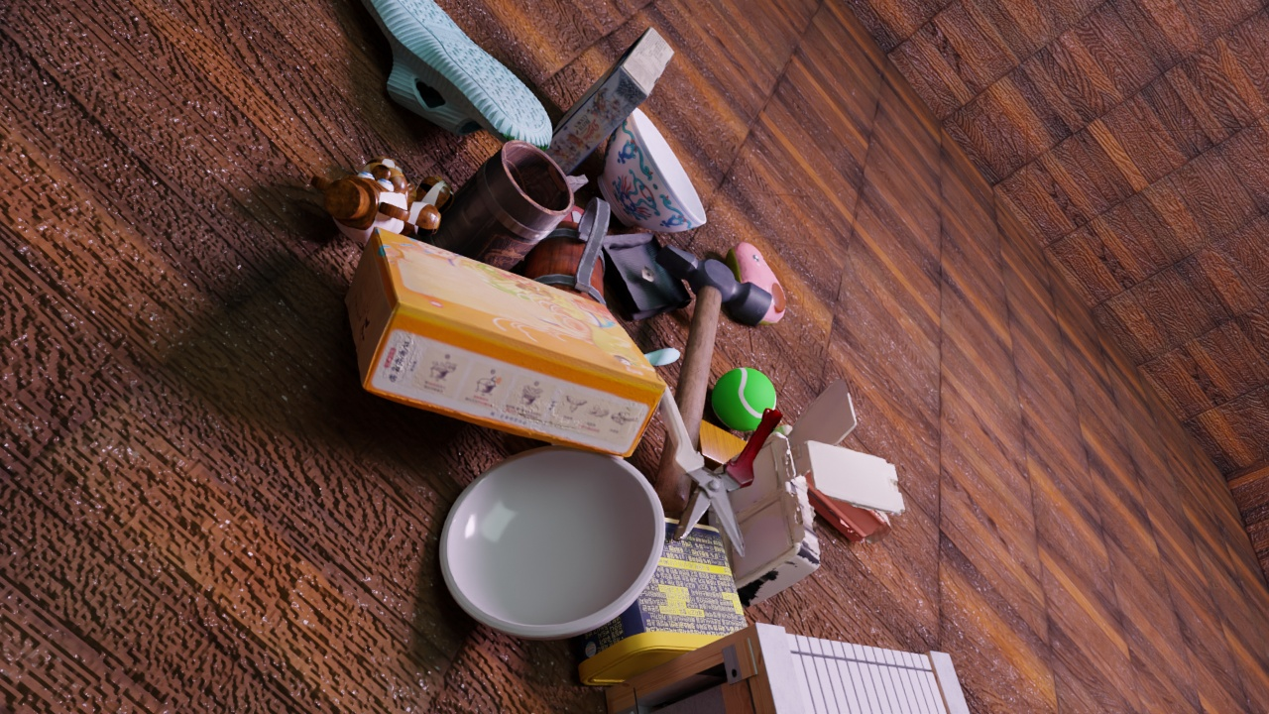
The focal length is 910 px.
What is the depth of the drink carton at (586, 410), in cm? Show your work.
Edges: (536, 395), (645, 425)
Actual span ≈ 9.5 cm
Span in the image = √((645 − 536)² + (425 − 395)²) = 113 px
Distance = focal length × actual span / span in the image = 910 × 9.5 / 113 = 76.5 cm
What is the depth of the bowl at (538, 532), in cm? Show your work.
Edges: (439, 543), (663, 543)
Actual span ≈ 15.1 cm
Span in the image = 663 − 439 = 224 px
Distance = focal length × actual span / span in the image = 910 × 15.1 / 224 = 61.3 cm
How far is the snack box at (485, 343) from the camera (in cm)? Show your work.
Edges: (345, 300), (657, 406)
Actual span ≈ 23.2 cm
Span in the image = √((657 − 345)² + (406 − 300)²) = 330 px
Distance = focal length × actual span / span in the image = 910 × 23.2 / 330 = 64.0 cm
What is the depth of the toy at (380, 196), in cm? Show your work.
Edges: (325, 209), (449, 186)
Actual span ≈ 9.5 cm
Span in the image = √((449 − 325)² + (209 − 186)²) = 126 px
Distance = focal length × actual span / span in the image = 910 × 9.5 / 126 = 68.6 cm
